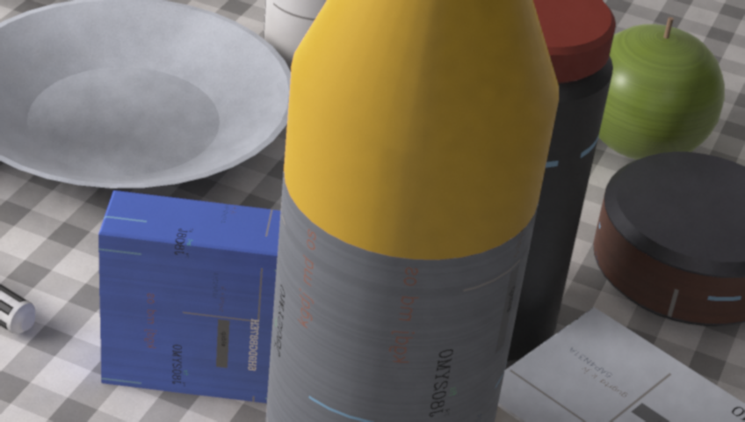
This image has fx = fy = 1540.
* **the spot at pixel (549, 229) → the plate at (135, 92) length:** 252 mm
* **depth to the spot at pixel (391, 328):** 443 mm
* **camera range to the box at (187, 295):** 557 mm
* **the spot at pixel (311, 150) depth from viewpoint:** 424 mm
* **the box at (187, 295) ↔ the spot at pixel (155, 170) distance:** 146 mm
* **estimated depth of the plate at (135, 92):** 738 mm
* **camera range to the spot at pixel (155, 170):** 691 mm
